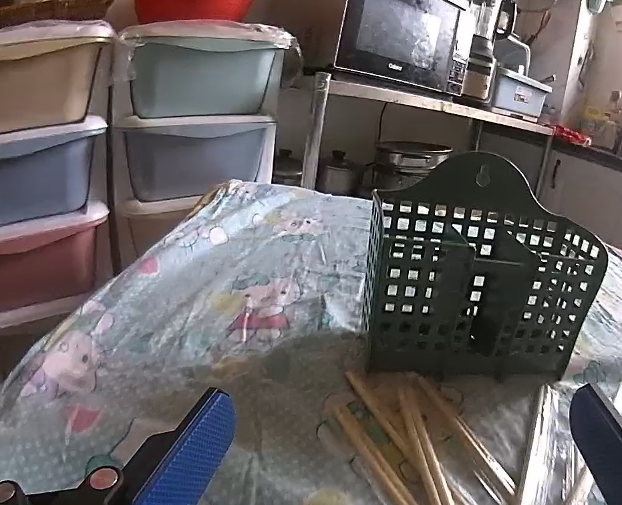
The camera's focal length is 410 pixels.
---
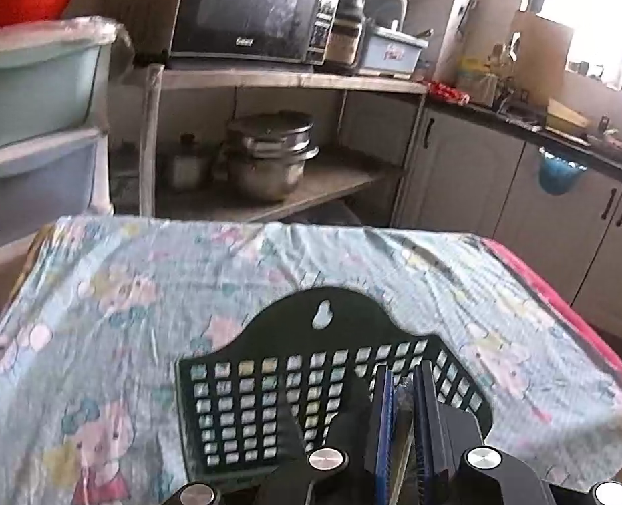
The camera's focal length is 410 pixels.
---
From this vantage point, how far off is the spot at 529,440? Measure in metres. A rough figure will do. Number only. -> 0.31
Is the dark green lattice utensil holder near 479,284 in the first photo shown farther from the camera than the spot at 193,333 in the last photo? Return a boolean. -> False
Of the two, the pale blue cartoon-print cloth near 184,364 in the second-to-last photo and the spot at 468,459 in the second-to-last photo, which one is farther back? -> pale blue cartoon-print cloth near 184,364 in the second-to-last photo
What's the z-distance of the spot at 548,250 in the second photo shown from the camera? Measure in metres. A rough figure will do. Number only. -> 1.39
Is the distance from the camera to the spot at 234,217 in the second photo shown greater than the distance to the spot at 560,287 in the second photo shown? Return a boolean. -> False
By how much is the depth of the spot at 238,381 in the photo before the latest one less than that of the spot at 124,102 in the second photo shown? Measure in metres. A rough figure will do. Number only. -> 0.70
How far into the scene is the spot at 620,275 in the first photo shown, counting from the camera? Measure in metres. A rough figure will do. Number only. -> 0.53
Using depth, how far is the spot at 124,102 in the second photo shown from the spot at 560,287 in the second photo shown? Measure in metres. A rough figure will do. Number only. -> 1.62
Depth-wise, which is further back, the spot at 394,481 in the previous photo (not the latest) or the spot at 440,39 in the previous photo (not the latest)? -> spot at 440,39 in the previous photo (not the latest)
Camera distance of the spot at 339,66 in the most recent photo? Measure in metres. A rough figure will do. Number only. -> 1.05
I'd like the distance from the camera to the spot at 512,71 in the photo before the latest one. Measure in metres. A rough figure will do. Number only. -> 1.22
